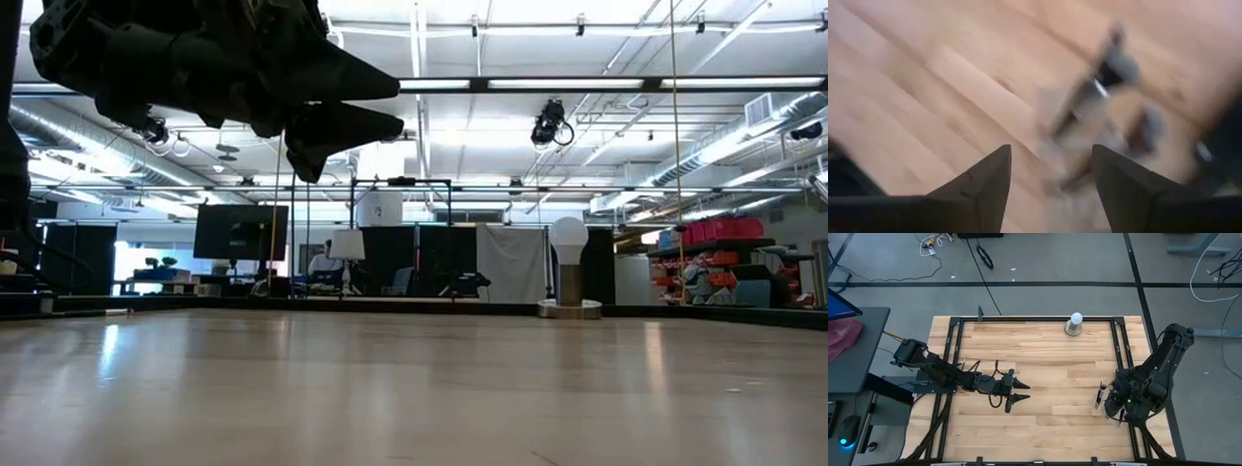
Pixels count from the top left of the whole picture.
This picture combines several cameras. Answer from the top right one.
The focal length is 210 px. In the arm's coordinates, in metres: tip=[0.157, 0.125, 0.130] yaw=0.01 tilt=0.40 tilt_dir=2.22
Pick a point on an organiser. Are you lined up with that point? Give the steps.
Organiser: pixel (1093, 123)
Spot straight below the gripper: (1072, 127)
Gap right in the picture ≈ 0.025 m
Gap up in the picture ≈ 0.005 m
Picture right, in the arm's axes = (cos(yaw), sin(yaw)) = (cos(0.01), sin(0.01)) = (1.000, 0.010)
Picture up, in the arm's axes = (-sin(yaw), cos(yaw)) = (-0.010, 1.000)
Move = gap right × picture right + gap up × picture up = 0.025 × (1.000, 0.010) + 0.005 × (-0.010, 1.000) = (0.025, 0.005) m
New position = tip + move = (0.157, 0.125) + (0.025, 0.005) = (0.182, 0.130) m
Length of the move = √(0.025² + 0.005²) = 0.025 m
Lined up (within 0.02 m)? 0.025 ≥ 0.02, so no
